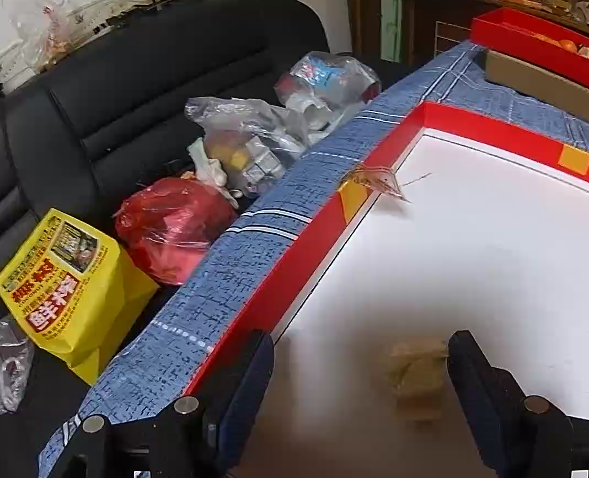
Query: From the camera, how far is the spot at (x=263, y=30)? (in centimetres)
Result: 92.9 centimetres
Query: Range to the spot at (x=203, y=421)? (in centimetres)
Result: 7.2 centimetres
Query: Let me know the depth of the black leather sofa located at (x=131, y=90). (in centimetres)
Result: 76.4 centimetres
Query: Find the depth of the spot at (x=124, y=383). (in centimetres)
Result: 13.8 centimetres
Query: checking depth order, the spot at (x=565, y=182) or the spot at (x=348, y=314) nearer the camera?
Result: The spot at (x=348, y=314)
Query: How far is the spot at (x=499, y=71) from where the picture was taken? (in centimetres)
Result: 32.1 centimetres
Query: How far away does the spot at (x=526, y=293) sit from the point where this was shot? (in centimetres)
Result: 13.2 centimetres
